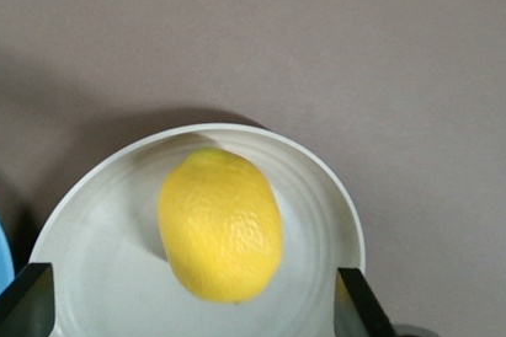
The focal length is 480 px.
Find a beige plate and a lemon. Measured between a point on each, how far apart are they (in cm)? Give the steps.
Beige plate: at (100, 332), depth ≈ 27.8 cm
Lemon: at (219, 225), depth ≈ 23.5 cm
Offset across the image ≈ 10.2 cm
Depth offset = 27.8 − 23.5 = 4.3 cm
Distance = √(offset across the image² + depth offset²) = √(10.2² + 4.3²) = 11.1 cm
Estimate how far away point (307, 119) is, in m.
0.304
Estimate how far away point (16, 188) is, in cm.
26.5
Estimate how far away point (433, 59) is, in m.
0.318
